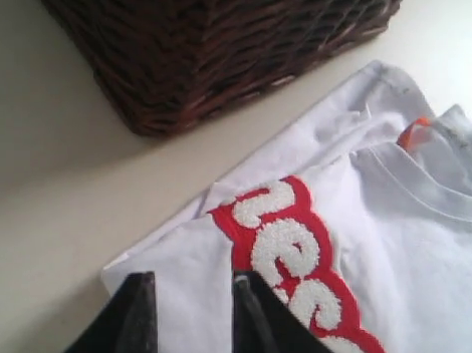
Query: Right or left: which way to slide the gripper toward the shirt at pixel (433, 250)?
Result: right
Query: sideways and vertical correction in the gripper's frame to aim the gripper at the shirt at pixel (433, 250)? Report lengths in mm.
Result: right: 172 mm / down: 102 mm
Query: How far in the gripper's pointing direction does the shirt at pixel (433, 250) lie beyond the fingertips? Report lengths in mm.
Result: 214 mm
